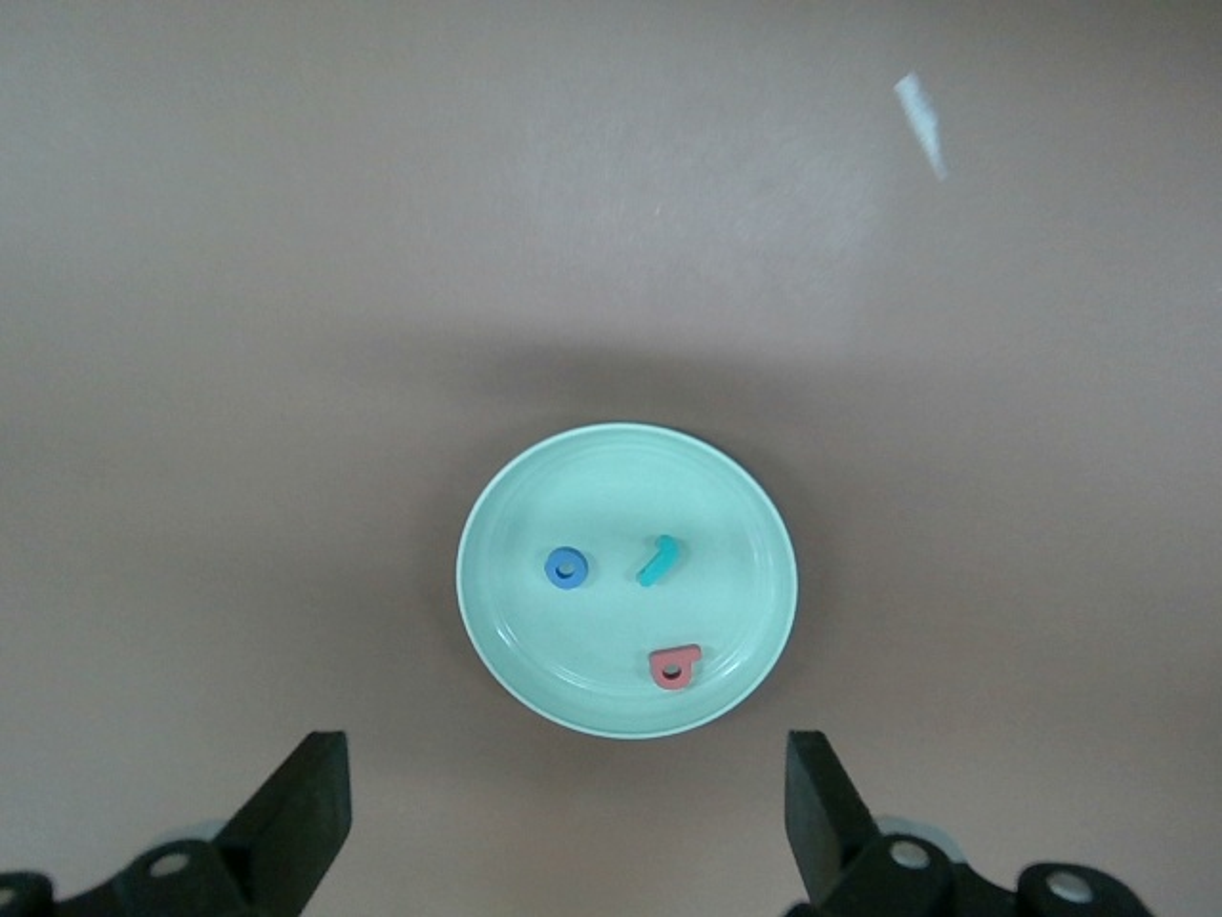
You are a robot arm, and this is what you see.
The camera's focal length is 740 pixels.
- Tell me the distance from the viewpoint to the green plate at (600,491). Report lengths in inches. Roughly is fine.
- 17 in.
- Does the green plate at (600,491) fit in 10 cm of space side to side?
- No.
